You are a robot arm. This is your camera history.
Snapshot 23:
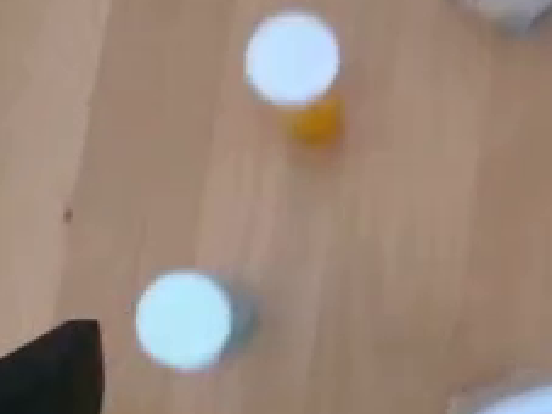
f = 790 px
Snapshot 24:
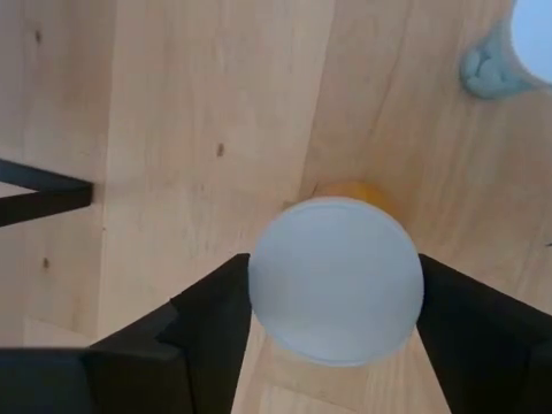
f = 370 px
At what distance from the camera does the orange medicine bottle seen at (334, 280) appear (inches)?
Somewhere near 3.5 in.
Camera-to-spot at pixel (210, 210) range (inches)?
Its depth is about 6.6 in.
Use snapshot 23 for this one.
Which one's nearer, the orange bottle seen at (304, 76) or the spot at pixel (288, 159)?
The orange bottle seen at (304, 76) is in front.
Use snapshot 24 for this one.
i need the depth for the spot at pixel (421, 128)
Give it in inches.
The spot at pixel (421, 128) sits about 5.5 in away.
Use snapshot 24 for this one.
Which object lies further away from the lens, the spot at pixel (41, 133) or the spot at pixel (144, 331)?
Looks like the spot at pixel (41, 133).
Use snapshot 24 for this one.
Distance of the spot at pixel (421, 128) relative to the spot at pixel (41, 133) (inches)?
The distance is about 6.8 in.
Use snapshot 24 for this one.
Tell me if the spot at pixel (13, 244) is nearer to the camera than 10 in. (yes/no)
yes
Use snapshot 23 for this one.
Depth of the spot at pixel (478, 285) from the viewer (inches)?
The spot at pixel (478, 285) sits about 10.3 in away.
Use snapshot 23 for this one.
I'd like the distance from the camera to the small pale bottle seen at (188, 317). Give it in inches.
Approximately 8.3 in.
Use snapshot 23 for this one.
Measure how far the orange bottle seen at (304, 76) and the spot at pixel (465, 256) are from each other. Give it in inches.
approx 3.5 in
